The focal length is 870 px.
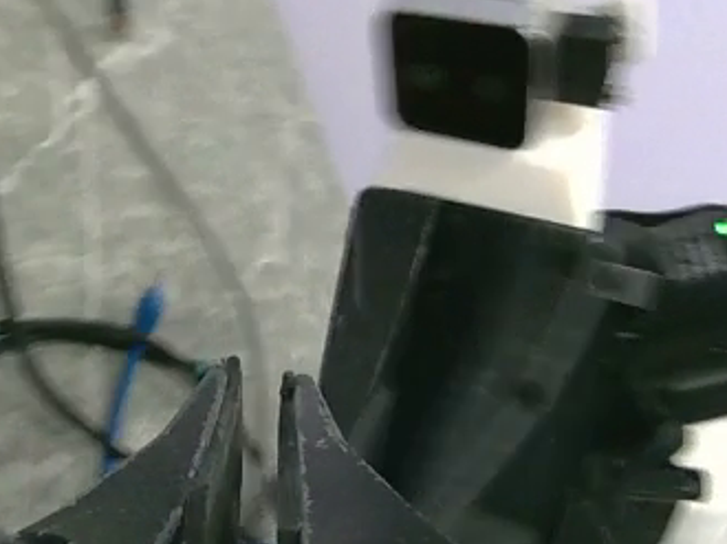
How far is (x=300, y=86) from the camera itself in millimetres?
881

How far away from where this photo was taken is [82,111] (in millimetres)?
523

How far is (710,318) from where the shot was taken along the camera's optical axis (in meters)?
0.27

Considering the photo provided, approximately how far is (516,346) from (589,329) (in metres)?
0.03

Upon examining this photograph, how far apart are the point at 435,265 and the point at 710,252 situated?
0.358 feet

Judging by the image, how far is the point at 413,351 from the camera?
0.676ft

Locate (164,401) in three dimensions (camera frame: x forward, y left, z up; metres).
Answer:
(0.486, 0.114, -0.074)

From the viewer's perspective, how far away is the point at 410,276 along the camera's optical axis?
0.21 meters

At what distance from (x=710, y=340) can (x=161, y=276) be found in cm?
34.8

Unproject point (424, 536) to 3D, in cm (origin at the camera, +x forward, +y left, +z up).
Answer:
(7.9, -0.5, -2.4)

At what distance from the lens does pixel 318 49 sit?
916 mm

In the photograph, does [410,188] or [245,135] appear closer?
[410,188]

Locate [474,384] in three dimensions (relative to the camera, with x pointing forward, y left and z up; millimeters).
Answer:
(200, -25, -26)

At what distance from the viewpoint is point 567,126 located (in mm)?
227

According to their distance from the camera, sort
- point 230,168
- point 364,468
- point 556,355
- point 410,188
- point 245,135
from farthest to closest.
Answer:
point 245,135 → point 230,168 → point 410,188 → point 556,355 → point 364,468

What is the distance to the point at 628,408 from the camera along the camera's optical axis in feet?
0.91

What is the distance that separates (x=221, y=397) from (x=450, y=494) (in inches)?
3.12

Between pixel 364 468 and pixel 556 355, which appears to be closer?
pixel 364 468

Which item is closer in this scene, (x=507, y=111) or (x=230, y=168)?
(x=507, y=111)

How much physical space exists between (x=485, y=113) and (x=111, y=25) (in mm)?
445

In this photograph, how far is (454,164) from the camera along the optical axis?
0.23 metres

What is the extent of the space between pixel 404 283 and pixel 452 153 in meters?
0.04

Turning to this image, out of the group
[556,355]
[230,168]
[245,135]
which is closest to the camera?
[556,355]
